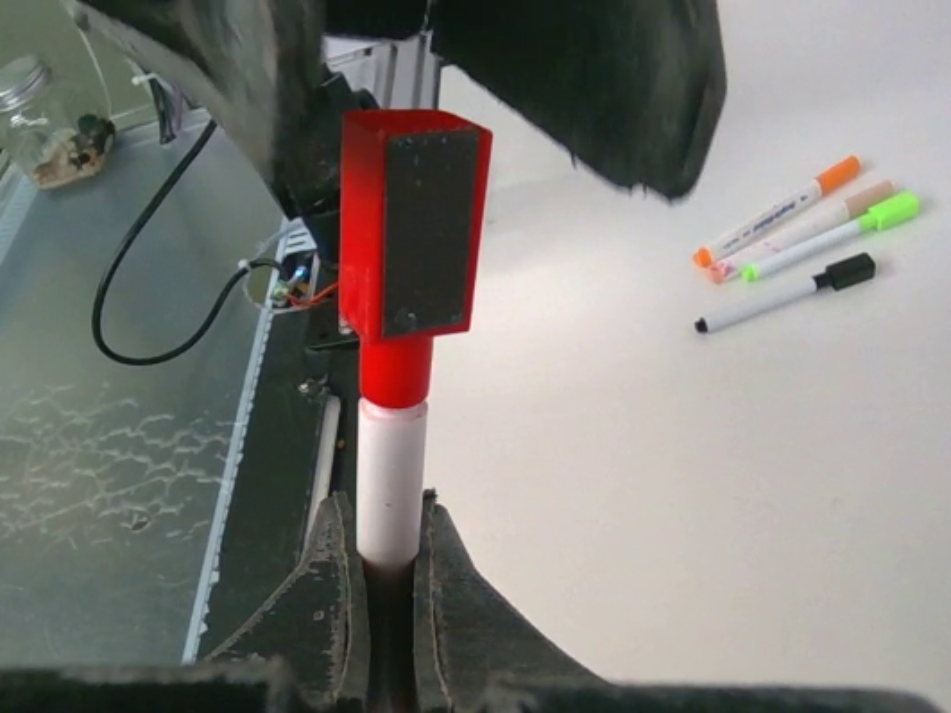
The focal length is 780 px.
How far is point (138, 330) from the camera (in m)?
0.65
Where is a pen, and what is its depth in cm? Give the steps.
Position in the image: (846, 169)
Endpoints: (697, 263), (858, 162)
Size in the image = sqrt((858 - 697)^2 + (263 - 162)^2) = 190 px
Actual size: about 12.3 cm
Depth = focal length * actual size / size in the image = 780 * 12.3 / 190 = 50.5 cm
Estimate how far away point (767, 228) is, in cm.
49.4
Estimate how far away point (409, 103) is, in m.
0.71
